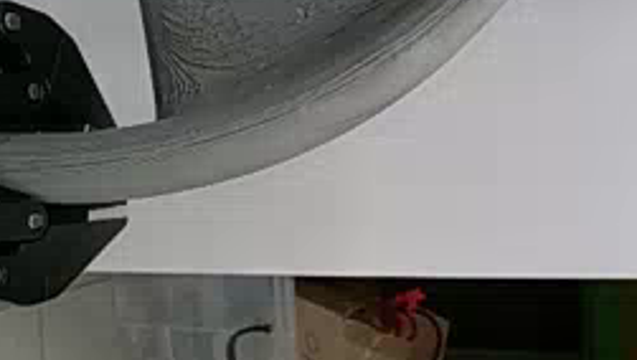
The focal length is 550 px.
Question: I'm checking: the white panel near column 569, row 166 further than 0.2 meters from the camera?
Answer: yes

Question: The point at column 376, row 92 or the point at column 16, row 351, which one's closer?
Answer: the point at column 376, row 92

Question: Compared with the point at column 623, row 140, is the gray wheel near column 315, row 120 closer to the camera?
Answer: yes

Question: Does the point at column 518, row 259 appear closer to the camera than the point at column 123, row 105 in this picture?
Answer: yes

